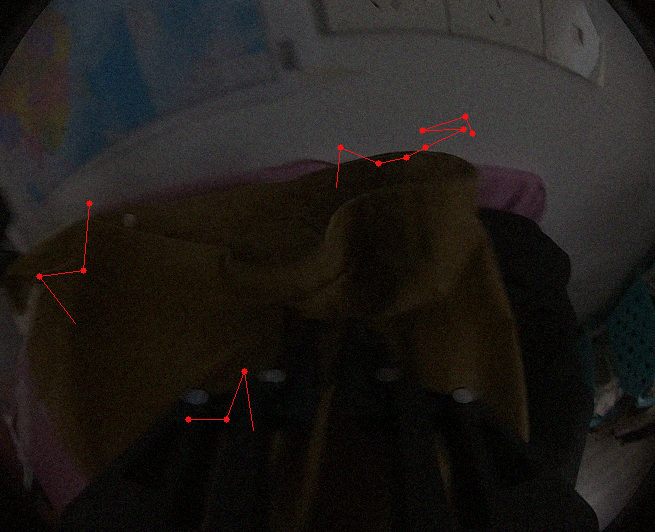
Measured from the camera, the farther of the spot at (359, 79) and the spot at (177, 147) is the spot at (177, 147).
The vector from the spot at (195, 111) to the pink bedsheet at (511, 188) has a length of 35.7 centimeters.
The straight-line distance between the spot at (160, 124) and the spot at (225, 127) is 9.6 centimeters.
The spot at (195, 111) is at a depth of 21.5 centimeters.
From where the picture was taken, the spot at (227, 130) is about 23.5 centimeters away.
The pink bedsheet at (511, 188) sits 21.3 centimeters from the camera.
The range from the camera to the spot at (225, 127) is 23.3 centimeters.
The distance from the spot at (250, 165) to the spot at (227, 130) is 5.0 centimeters.
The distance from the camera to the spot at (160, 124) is 22.6 centimeters.
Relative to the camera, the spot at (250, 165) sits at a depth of 26.7 centimeters.
